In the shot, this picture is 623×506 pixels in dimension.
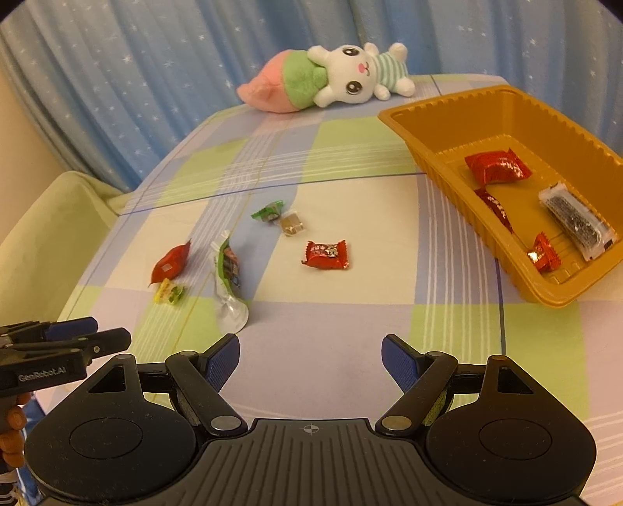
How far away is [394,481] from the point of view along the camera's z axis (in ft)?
0.131

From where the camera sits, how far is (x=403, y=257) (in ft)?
0.818

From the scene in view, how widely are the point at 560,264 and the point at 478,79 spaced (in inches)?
20.09

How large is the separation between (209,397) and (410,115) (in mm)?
333

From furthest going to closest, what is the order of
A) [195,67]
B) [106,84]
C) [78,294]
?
[106,84] → [195,67] → [78,294]

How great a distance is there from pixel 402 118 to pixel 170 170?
0.494 meters

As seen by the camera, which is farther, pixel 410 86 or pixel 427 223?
pixel 410 86

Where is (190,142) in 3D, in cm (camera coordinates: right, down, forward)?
(-29.7, -31.6, 63.6)

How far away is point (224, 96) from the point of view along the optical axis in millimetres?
749

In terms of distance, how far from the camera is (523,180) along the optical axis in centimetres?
25.0

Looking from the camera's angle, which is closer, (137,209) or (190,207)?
(190,207)

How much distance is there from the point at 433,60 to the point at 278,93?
1.388ft

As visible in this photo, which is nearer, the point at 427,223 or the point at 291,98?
the point at 427,223

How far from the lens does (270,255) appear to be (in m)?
0.303

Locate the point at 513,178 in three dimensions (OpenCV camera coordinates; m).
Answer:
(0.212, -0.095, 0.240)

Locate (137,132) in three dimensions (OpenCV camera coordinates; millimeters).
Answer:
(-710, -562, 956)

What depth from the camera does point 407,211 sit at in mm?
281

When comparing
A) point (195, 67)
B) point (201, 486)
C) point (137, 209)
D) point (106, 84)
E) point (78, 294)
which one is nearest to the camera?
point (201, 486)

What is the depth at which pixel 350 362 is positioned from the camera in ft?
0.679

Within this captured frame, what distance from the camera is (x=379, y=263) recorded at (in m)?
0.254

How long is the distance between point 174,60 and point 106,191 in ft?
2.566

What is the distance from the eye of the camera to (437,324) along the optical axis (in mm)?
202

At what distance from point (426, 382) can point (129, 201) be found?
2.173 ft
